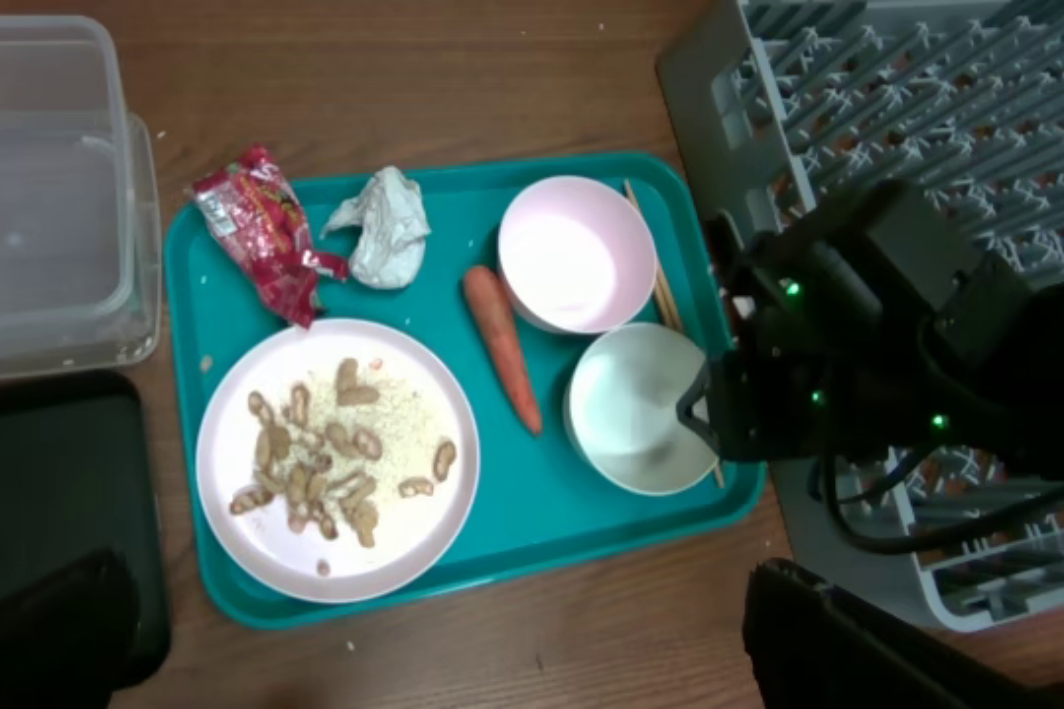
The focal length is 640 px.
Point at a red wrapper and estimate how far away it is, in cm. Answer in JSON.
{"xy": [247, 199], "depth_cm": 43.9}
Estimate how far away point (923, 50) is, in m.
0.601
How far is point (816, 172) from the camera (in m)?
0.530
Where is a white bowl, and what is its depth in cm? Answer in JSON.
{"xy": [635, 371], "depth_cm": 46.1}
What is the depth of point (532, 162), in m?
0.509
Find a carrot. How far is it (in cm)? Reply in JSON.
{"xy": [483, 286], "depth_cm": 46.1}
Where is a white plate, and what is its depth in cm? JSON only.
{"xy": [280, 554], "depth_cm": 42.1}
